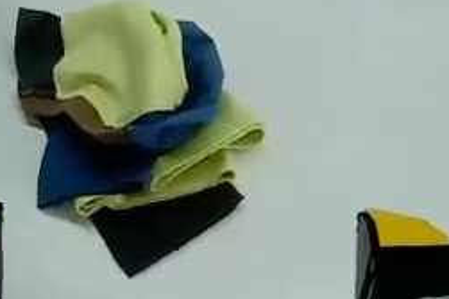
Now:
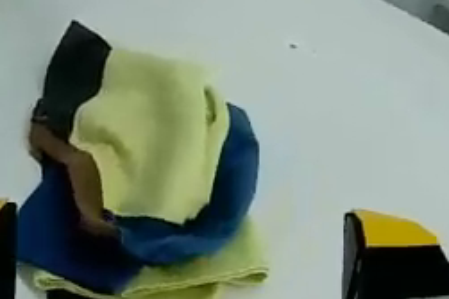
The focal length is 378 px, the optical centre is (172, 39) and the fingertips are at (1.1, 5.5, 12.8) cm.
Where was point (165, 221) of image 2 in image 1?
[159, 111]
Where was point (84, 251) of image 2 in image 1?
[106, 165]
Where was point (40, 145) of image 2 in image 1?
[34, 113]
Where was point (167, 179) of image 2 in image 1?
[147, 84]
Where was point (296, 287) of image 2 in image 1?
[293, 140]
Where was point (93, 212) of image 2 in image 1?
[101, 128]
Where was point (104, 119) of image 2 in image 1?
[78, 67]
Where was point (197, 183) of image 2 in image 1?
[172, 78]
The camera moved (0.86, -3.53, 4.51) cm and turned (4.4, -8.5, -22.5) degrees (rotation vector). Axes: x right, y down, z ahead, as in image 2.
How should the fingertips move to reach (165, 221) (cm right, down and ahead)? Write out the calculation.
In image 1: (159, 111)
Lens distortion: too large to triangulate
Depth by eye ≈ 19.1 cm
Right of the camera ≈ -0.4 cm
Down from the camera ≈ 10.0 cm
From the fingertips = (right, down, depth) − fingertips = (-0.4, 10.0, 19.1) − (1.1, 5.5, 12.8) = (-1.5, 4.5, 6.3) cm
Would closing now pinch that exact spot? no
